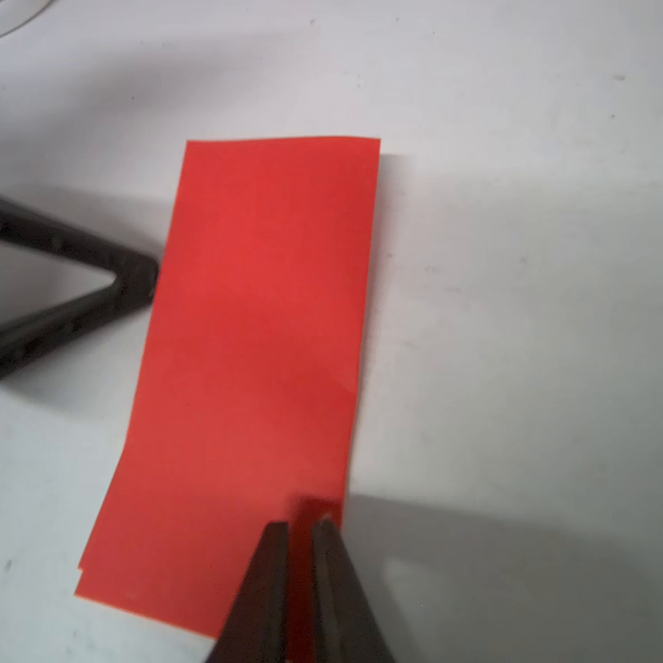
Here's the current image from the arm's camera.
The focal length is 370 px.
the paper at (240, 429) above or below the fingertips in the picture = above
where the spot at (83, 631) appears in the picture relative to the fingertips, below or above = below
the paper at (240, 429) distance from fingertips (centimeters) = 3
